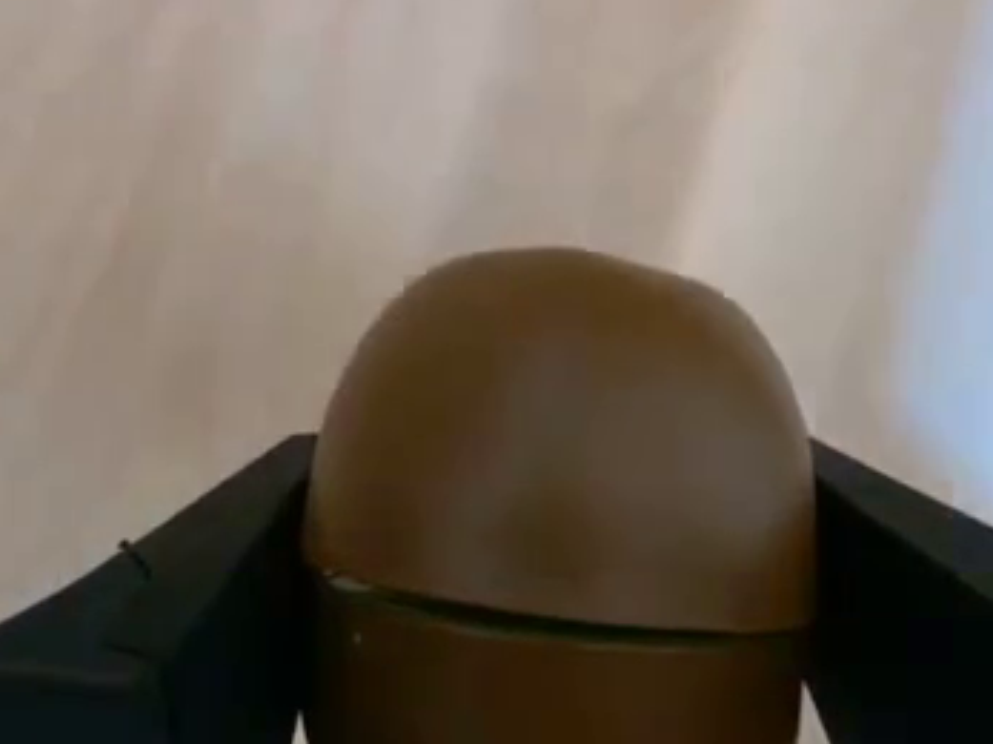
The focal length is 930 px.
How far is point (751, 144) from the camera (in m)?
0.187
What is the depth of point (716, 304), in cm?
9.2
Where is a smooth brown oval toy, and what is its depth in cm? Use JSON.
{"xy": [559, 519], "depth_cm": 7.6}
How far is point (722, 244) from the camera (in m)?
0.189
